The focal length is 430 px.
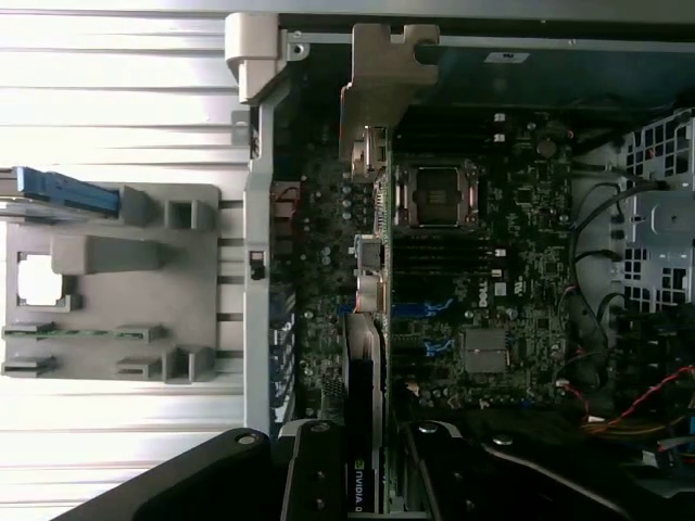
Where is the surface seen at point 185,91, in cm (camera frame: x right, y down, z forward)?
(-17.1, -18.4, 44.9)

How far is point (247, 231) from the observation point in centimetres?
28.7

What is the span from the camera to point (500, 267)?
1.431 feet

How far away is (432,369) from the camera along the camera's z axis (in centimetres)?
44.3

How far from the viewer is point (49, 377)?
1.467 feet

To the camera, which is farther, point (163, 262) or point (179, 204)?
point (163, 262)

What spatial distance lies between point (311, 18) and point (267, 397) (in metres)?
0.257

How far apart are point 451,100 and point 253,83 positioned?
217mm

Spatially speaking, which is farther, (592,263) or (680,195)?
(592,263)

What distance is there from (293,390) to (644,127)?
1.443ft

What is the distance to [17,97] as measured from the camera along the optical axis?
1.473ft

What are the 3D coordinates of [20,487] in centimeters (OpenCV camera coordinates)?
(-35.1, 23.9, 45.5)

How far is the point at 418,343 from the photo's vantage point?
441mm

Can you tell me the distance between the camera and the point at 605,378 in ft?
1.406

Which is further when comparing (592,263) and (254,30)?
(592,263)

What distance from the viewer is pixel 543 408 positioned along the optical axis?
17.30 inches

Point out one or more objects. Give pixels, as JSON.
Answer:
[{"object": "gpu", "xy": [364, 359]}]

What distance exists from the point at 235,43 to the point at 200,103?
18.4 cm
